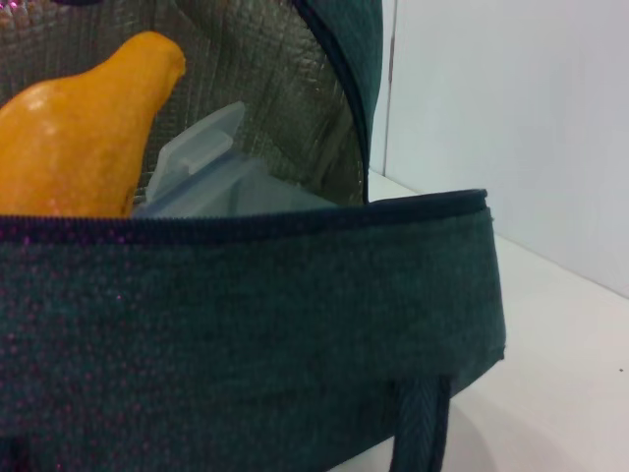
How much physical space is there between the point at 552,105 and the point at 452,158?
0.12 meters

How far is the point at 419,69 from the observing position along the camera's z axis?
1.815 ft

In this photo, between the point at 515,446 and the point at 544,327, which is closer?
the point at 515,446

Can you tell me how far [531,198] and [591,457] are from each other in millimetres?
233

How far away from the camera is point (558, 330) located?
417 mm

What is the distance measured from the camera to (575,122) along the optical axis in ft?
1.44

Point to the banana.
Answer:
[89,129]

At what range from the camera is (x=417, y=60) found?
1.812ft

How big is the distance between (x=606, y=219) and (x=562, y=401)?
0.509 ft

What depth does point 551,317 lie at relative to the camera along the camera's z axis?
1.419 feet

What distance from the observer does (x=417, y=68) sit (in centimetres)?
55.6

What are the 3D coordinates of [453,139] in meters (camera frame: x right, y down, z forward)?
(0.121, -0.090, 0.544)

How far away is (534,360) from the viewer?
1.267ft

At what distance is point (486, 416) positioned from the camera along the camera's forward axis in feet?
1.11

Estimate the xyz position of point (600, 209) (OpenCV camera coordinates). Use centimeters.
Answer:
(20.5, -2.0, 44.0)

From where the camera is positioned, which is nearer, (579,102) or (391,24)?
(579,102)

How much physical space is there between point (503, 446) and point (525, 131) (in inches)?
10.27

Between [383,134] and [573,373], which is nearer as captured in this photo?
[573,373]
